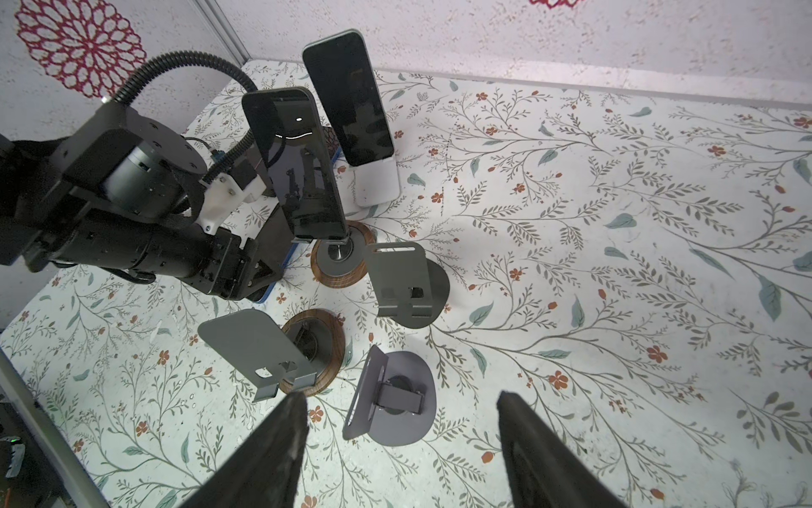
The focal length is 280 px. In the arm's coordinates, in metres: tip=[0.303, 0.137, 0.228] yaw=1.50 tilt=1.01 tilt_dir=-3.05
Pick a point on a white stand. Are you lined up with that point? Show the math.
White stand: at (377, 180)
Spot straight below the gripper: (454, 415)
Error right in the image ~ -0.085 m
Error up in the image ~ 0.289 m
Image right, in the arm's axes = (cos(yaw), sin(yaw)) = (cos(1.50), sin(1.50)) = (0.071, 0.997)
Image up, in the arm's axes = (-sin(yaw), cos(yaw)) = (-0.997, 0.071)
Move = error right * image right + error up * image up = -0.085 * (0.071, 0.997) + 0.289 * (-0.997, 0.071) = (-0.294, -0.064) m
Target = tip + move = (0.303, 0.137) + (-0.294, -0.064) = (0.009, 0.073) m
Length of the move = sqrt((-0.294)**2 + (-0.064)**2) = 0.301 m
Lined up (within 0.02 m)? 0.301 >= 0.02, so no
